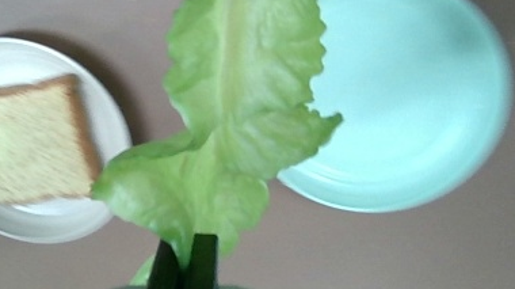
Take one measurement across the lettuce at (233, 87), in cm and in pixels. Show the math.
Real span ≈ 4.8 cm
Endpoints: (173, 62), (333, 130)
Span in the image = √((333 - 173)² + (130 - 62)²) = 174 px
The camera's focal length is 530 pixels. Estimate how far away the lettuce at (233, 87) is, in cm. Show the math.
Distance = focal length · real span / span in the image = 530 · 4.8 / 174 = 14.6 cm
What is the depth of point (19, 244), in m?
0.533
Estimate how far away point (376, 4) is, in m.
0.397
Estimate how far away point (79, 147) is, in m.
0.458
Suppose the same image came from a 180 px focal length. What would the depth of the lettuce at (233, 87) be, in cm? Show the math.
Distance = focal length · real span / span in the image = 180 · 4.8 / 174 = 5.0 cm
